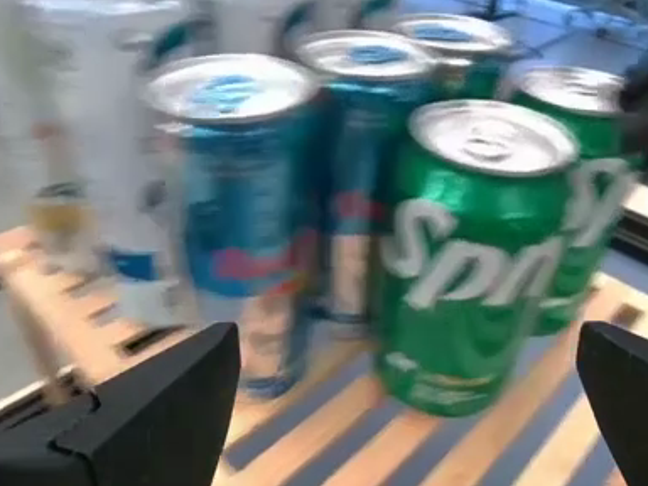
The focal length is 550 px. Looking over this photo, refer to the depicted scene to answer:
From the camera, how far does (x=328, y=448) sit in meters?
0.238

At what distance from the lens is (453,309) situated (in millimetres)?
199

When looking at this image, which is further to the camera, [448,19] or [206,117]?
[448,19]

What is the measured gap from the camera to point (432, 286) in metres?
0.196

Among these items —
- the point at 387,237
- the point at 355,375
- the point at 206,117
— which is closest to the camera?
the point at 206,117

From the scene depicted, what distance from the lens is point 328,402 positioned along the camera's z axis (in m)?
0.261

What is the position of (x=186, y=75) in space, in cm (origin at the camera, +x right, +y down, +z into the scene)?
(-4.5, -5.5, 18.3)

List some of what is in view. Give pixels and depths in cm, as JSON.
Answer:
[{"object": "cans", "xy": [404, 348], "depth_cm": 22.6}, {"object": "green Sprite can", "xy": [464, 255], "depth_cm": 18.1}]

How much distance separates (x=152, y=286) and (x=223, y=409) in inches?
6.74

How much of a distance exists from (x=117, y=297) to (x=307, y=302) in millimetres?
100

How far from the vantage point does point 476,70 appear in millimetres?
220

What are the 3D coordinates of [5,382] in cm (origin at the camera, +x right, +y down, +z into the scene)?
(-85.6, 37.7, 151.7)

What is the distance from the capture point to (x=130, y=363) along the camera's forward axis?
25.8 cm

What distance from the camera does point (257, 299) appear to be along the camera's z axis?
210mm

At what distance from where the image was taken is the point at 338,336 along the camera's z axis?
0.269m

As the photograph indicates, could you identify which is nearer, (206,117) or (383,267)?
(206,117)

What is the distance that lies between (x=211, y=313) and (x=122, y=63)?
0.096 m

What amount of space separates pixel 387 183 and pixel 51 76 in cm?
13.1
